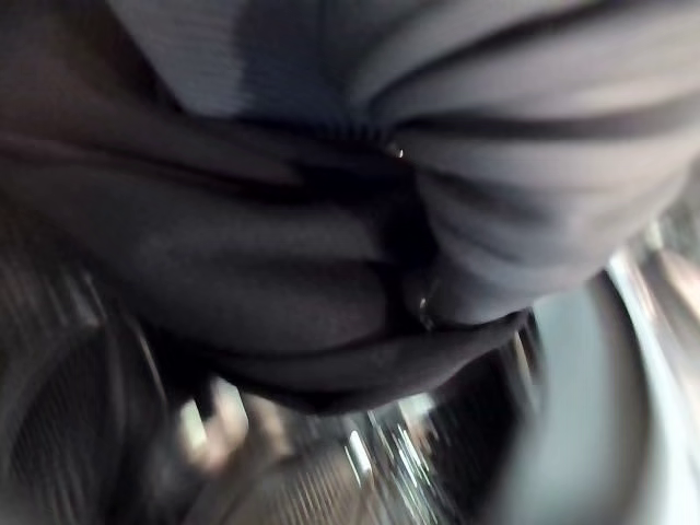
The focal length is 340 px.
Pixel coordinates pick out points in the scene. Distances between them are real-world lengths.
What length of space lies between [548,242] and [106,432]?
11.9cm

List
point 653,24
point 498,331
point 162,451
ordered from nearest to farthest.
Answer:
point 653,24, point 498,331, point 162,451

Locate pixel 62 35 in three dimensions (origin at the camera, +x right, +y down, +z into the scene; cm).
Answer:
(-7.5, -6.3, 8.6)

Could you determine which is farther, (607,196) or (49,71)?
(49,71)

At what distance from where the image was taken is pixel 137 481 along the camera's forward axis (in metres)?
0.102

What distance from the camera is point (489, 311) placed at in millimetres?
75

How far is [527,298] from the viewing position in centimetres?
7.0

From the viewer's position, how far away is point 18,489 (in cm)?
7.0

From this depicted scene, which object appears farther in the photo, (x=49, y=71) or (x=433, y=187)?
(x=49, y=71)

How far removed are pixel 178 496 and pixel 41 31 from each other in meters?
0.151

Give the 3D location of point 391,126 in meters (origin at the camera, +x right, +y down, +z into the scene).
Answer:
(0.006, -0.028, 0.061)

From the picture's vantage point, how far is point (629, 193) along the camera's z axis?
0.165ft

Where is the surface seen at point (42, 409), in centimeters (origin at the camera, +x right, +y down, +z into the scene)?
(-7.9, 3.2, 8.6)

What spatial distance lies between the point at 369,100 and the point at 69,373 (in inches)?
4.14

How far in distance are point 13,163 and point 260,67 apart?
0.076 m

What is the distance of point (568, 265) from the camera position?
0.063 metres

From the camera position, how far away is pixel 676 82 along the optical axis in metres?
0.040

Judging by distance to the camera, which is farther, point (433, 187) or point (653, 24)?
point (433, 187)

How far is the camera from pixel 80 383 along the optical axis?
94mm

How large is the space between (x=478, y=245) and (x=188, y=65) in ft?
0.205

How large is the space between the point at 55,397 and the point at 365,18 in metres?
0.112

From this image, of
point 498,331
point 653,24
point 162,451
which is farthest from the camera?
point 162,451

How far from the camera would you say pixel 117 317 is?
10.1 cm
